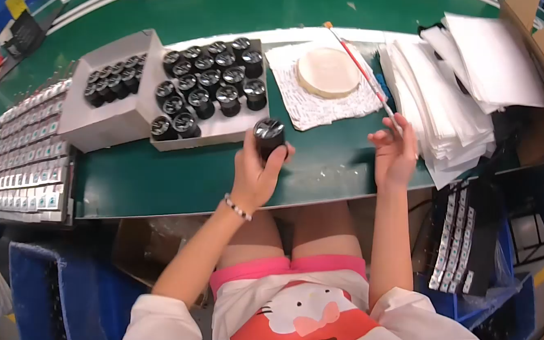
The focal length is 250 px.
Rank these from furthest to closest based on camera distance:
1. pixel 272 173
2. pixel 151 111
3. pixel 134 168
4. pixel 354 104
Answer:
pixel 134 168, pixel 354 104, pixel 151 111, pixel 272 173

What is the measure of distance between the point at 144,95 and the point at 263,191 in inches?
10.27

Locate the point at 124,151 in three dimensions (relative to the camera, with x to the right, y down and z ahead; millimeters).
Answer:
(-304, -38, 450)

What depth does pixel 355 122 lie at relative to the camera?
0.426m

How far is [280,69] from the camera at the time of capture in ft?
1.513

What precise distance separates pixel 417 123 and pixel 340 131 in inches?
5.45

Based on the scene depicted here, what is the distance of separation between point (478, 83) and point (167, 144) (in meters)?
0.539

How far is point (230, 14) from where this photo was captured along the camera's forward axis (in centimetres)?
61.2

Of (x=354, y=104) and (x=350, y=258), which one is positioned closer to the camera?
(x=354, y=104)

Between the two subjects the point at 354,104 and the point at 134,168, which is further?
the point at 134,168

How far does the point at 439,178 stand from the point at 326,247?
285mm

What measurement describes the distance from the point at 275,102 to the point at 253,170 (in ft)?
0.587

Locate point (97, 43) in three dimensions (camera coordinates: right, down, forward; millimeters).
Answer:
(-605, -422, 617)

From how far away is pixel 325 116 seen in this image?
1.390 feet

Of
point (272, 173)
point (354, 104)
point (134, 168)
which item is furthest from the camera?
point (134, 168)

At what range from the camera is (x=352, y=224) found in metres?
0.565

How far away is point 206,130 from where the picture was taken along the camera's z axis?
0.421 m

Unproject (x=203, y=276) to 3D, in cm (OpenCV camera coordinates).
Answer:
(-9.5, 14.4, 31.1)

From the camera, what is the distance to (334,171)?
396 mm

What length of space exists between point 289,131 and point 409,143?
0.641 ft

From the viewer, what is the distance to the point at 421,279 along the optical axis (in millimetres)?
711

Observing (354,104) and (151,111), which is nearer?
(151,111)

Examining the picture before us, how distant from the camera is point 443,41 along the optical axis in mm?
332
